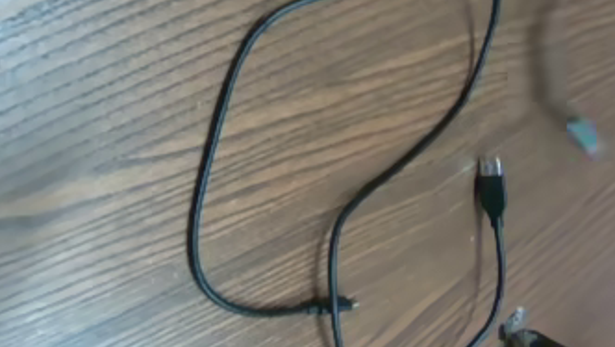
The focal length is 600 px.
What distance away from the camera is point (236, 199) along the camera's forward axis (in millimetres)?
325

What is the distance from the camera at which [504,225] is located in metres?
0.47

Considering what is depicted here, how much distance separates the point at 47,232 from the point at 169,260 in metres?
0.07

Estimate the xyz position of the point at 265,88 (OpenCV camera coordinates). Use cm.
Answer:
(-2.3, -4.6, 32.6)

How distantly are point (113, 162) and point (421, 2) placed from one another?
221mm

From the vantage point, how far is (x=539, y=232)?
1.632ft

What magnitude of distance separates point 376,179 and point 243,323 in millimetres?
121

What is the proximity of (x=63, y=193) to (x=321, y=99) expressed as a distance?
155mm

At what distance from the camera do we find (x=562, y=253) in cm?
52.0

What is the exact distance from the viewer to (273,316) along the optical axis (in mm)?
349

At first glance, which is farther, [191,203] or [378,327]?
[378,327]

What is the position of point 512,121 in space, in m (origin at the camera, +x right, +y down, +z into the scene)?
(0.144, -0.038, 0.458)

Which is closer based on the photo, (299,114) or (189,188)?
(189,188)

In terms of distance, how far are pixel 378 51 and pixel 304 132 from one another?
0.07 meters

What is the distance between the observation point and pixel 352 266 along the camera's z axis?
0.38 meters

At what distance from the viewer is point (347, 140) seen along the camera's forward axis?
0.37 metres

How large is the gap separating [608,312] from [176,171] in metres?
0.44

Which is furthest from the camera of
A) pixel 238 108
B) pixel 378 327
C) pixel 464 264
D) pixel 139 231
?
pixel 464 264

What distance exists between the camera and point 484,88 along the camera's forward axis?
435mm

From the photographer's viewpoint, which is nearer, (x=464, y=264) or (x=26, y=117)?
(x=26, y=117)

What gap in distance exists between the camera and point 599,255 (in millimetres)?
555

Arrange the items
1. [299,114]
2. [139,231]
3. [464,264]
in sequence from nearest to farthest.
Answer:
[139,231] < [299,114] < [464,264]

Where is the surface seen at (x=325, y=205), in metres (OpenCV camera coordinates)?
(0.009, 0.018, 0.363)
